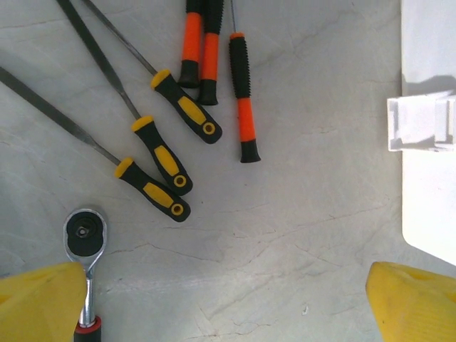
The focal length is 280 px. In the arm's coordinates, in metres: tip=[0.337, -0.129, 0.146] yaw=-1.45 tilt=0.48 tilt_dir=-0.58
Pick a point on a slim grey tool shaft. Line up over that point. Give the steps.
Slim grey tool shaft: pixel (102, 19)
Going straight down, the gripper lands at: (174, 207)
Gap right in the image: about -0.043 m
Gap up in the image: about 0.126 m
Image right, in the arm's axes = (cos(yaw), sin(yaw)) = (cos(-1.45), sin(-1.45)) = (0.121, -0.993)
Image up, in the arm's axes = (-sin(yaw), cos(yaw)) = (0.993, 0.121)
Move = gap right * image right + gap up * image up = -0.043 * (0.121, -0.993) + 0.126 * (0.993, 0.121) = (0.120, 0.058) m
New position = tip + move = (0.337, -0.129) + (0.120, 0.058) = (0.457, -0.071) m
Length of the move = sqrt(0.120^2 + 0.058^2) = 0.133 m
Already lined up (within 0.02 m)? 0.133 >= 0.02, so no
